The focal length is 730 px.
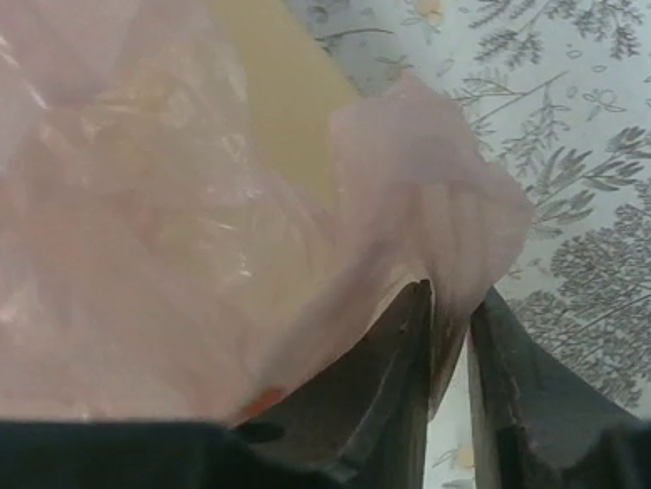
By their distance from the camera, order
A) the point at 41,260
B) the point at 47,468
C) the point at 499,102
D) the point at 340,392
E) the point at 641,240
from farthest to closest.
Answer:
the point at 499,102
the point at 641,240
the point at 41,260
the point at 340,392
the point at 47,468

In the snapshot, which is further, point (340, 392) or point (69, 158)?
point (69, 158)

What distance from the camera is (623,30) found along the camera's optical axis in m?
0.342

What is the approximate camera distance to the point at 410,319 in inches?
4.80

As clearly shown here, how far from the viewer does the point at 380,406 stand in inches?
3.50

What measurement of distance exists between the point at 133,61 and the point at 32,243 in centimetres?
5.2

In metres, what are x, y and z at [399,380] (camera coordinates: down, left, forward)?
(0.019, -0.010, 0.099)

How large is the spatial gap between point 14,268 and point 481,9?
0.904 ft

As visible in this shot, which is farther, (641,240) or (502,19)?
(502,19)

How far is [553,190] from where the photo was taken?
0.345 meters

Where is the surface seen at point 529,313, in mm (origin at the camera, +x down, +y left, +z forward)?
(34, -99, 341)

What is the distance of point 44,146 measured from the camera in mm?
197

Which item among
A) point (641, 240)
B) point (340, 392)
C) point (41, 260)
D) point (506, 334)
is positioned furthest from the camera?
point (641, 240)

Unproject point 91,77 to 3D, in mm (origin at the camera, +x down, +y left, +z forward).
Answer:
(-43, 59, 197)

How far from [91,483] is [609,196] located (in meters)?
0.334

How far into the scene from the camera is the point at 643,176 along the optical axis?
0.327 meters

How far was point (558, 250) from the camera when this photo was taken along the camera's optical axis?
339mm

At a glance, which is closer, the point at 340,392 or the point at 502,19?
the point at 340,392

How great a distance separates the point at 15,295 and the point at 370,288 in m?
0.094

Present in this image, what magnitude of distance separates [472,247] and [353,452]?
7.7 cm

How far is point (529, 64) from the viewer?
360mm

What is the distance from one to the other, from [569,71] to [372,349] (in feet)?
0.949

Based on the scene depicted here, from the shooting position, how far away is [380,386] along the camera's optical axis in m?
0.094
